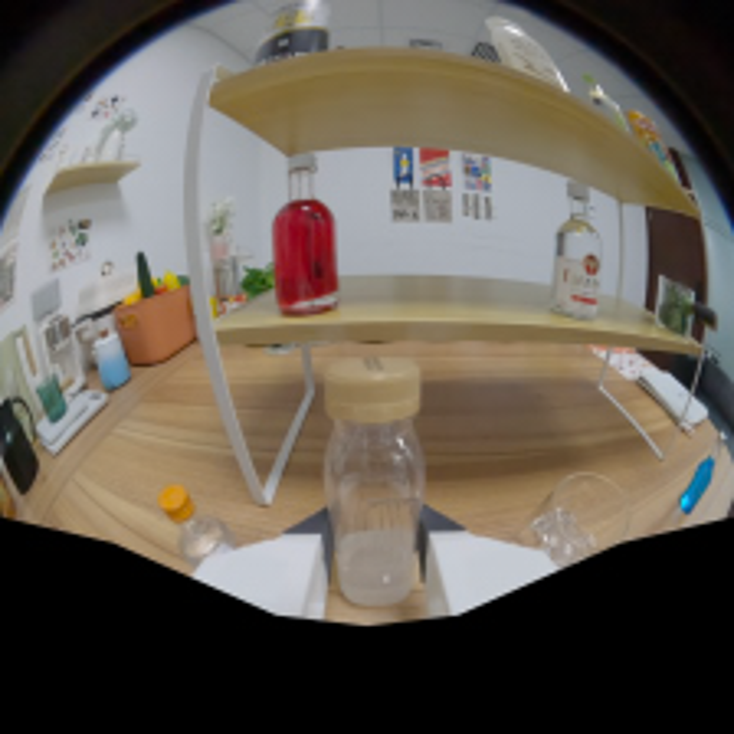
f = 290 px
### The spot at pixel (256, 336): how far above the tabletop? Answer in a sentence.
Measured up from the tabletop, the spot at pixel (256, 336) is at 15.5 centimetres.

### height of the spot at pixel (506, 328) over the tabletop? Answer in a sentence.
Relative to the tabletop, the height of the spot at pixel (506, 328) is 15.9 centimetres.

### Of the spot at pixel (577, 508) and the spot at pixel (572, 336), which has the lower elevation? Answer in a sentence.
Of the spot at pixel (577, 508) and the spot at pixel (572, 336), the spot at pixel (577, 508) is lower.

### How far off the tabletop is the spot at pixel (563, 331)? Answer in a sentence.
Relative to the tabletop, the height of the spot at pixel (563, 331) is 15.9 centimetres.

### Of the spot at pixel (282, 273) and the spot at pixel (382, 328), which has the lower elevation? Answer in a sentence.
Of the spot at pixel (282, 273) and the spot at pixel (382, 328), the spot at pixel (382, 328) is lower.

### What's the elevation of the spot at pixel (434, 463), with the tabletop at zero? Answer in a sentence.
Relative to the tabletop, the height of the spot at pixel (434, 463) is 0.0 centimetres.

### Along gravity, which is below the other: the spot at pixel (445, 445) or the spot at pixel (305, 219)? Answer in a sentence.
Of the spot at pixel (445, 445) and the spot at pixel (305, 219), the spot at pixel (445, 445) is lower.

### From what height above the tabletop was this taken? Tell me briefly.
The camera is 20.3 centimetres above the tabletop.

